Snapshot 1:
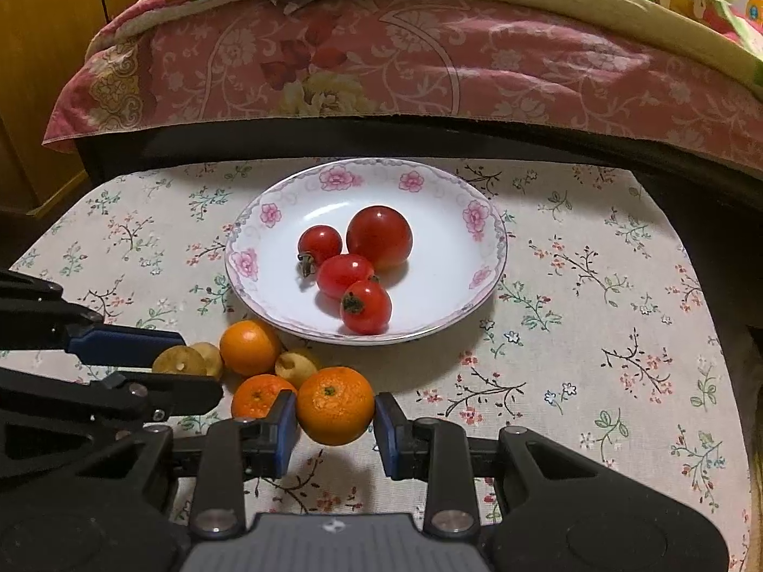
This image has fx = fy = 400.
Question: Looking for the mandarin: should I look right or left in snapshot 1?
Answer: left

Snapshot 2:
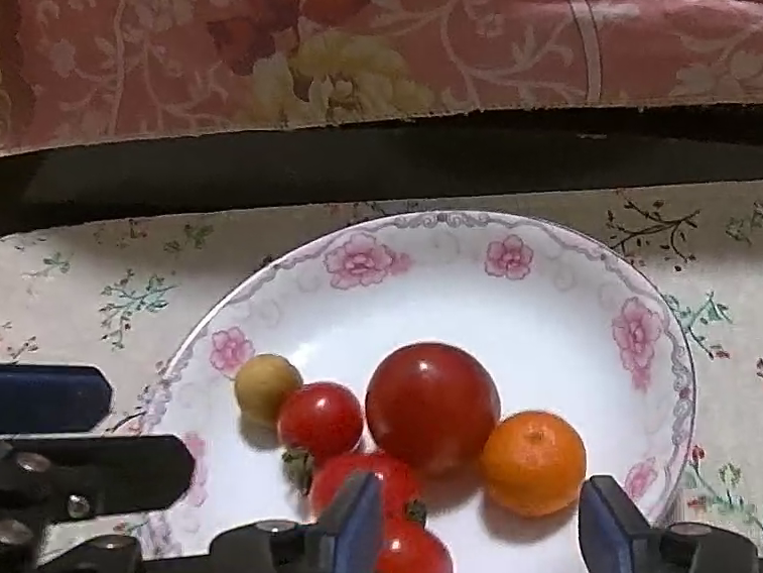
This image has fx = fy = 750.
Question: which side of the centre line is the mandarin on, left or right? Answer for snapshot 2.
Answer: right

